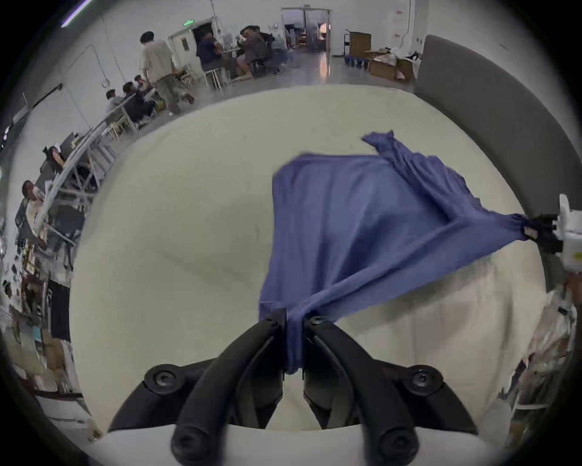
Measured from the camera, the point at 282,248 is 24.0 cm away.
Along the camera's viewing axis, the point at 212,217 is 32.5 cm out.
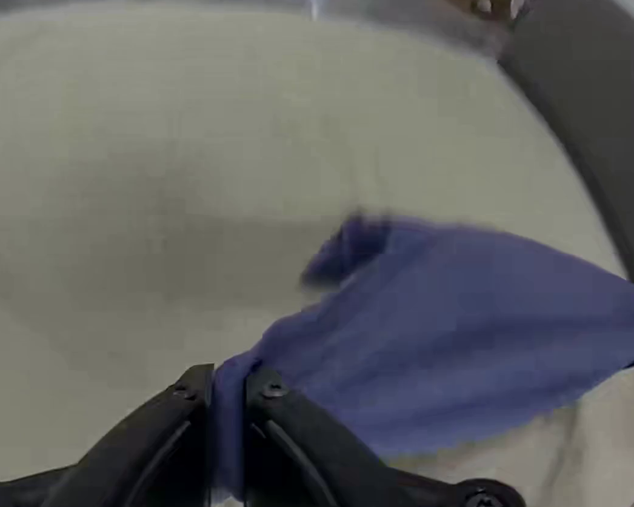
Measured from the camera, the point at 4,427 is 22.5 cm away.
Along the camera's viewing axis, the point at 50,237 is 33.0 cm out.
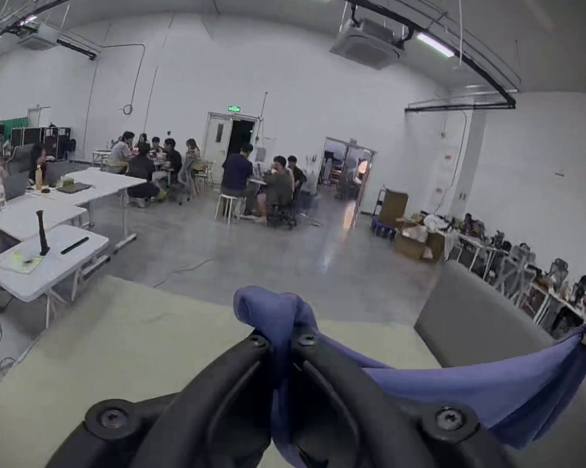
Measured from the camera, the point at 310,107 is 602.5 cm away.
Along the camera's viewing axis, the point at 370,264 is 365.3 cm out.
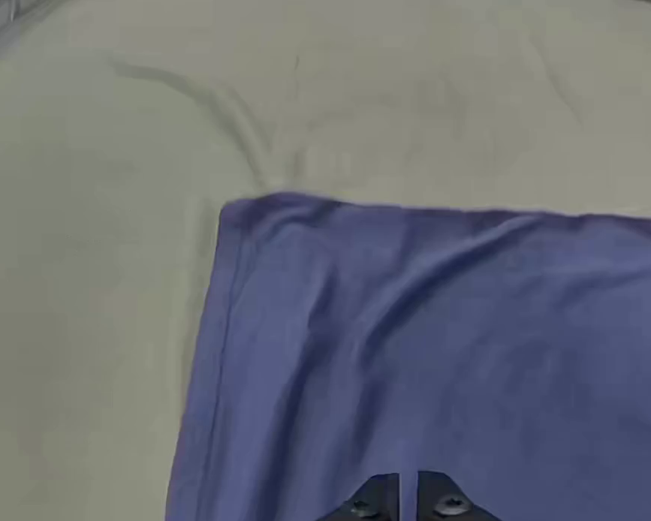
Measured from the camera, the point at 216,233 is 28.1 cm away.
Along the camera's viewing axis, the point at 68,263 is 27.3 cm out.
